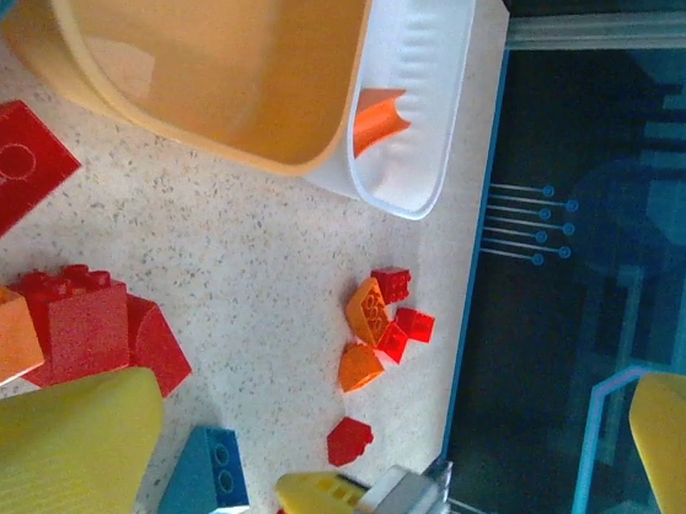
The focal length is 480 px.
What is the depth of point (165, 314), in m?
0.26
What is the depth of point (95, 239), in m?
0.22
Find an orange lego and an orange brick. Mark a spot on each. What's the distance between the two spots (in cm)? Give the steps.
Orange lego: pixel (366, 314), depth: about 43.0 cm
Orange brick: pixel (360, 367), depth: about 43.3 cm
Offset across the image: about 4.9 cm
Depth offset = 43.3 - 43.0 = 0.3 cm
Total distance = sqrt(offset across the image^2 + depth offset^2) = sqrt(4.9^2 + 0.3^2) = 4.9 cm
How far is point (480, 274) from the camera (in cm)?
81.2
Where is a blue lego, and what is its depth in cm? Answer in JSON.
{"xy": [208, 480], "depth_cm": 27.3}
